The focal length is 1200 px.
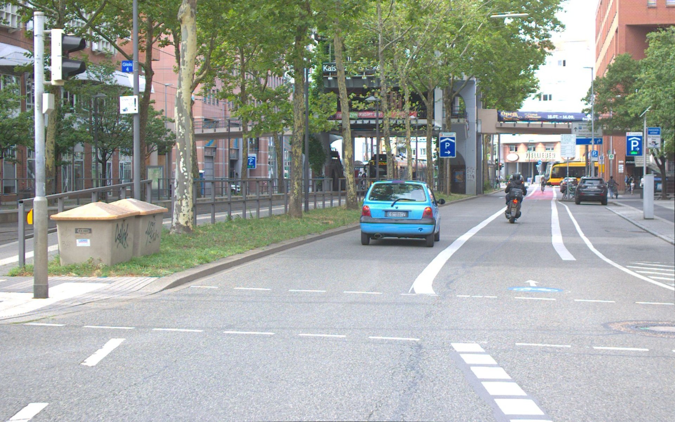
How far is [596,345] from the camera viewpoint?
443 inches

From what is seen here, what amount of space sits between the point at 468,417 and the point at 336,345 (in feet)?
10.3

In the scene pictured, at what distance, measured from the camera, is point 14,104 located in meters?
64.4

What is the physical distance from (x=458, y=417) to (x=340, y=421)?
80cm

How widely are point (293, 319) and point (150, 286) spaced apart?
3.18 meters

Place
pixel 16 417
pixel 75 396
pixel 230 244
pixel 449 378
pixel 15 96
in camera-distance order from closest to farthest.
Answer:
pixel 16 417
pixel 75 396
pixel 449 378
pixel 230 244
pixel 15 96

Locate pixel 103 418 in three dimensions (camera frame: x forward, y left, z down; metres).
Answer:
(7.53, 1.45, 1.31)

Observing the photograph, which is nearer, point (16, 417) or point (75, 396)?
point (16, 417)

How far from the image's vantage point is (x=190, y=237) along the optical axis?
22.8 metres

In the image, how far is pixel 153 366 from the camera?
958cm

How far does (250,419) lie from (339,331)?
4275mm

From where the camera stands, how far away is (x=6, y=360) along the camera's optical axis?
9.83 m

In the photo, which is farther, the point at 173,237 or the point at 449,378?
the point at 173,237

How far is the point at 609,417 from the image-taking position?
7.80 metres

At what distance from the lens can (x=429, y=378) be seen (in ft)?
30.5

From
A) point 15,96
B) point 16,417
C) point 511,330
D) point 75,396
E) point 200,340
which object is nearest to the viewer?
point 16,417

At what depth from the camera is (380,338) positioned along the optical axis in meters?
11.4

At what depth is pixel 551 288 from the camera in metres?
16.4

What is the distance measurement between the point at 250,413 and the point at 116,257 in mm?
9758

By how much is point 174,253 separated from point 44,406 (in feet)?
37.7

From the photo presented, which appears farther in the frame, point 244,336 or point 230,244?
point 230,244

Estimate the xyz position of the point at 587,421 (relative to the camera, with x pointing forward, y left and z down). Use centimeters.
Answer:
(762, -160, 135)

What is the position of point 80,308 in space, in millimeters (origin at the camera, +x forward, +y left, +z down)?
(13214, 2791, 1107)
